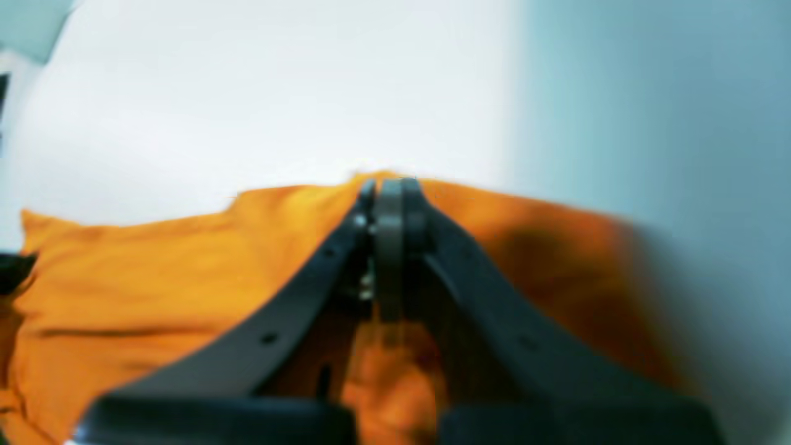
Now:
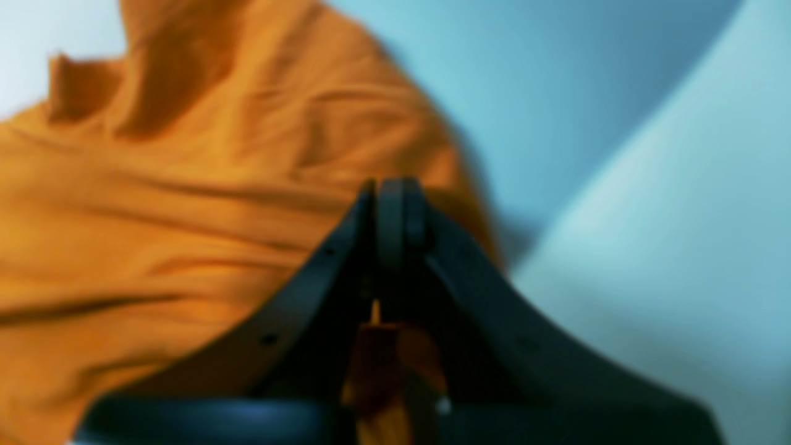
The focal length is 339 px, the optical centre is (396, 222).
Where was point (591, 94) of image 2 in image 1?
out of view
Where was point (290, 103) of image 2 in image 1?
[506, 206]
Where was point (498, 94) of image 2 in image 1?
[733, 201]
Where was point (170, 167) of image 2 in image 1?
hidden
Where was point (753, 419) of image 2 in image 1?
out of view
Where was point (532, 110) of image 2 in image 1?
[779, 218]
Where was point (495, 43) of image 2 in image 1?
[725, 150]
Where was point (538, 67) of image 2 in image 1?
[782, 174]
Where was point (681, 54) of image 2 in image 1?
out of view
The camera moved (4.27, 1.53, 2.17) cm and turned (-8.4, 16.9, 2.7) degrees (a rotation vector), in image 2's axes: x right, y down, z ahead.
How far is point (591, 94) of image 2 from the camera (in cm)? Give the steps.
Match in image 1: out of view, so can't triangulate
Depth by eye ≈ 12.2 cm
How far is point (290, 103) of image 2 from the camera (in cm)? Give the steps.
Match in image 1: (506, 206)
Lens distortion: small
With the camera's turn undone = (506, 206) rotated by (8.4, -16.9, -2.7) degrees = (401, 154)
Shift in x = 401 - 290 = 111 px
Pixels from centre = 401 - 396 = 5 px
Depth = (focal length × move right - pixels from centre × move ahead) / shift = (339 × 4.27 - 5 × 2.17) / 111 = (1447.53 - 10.85) / 111 = 1436.68 / 111 = 12.9 cm
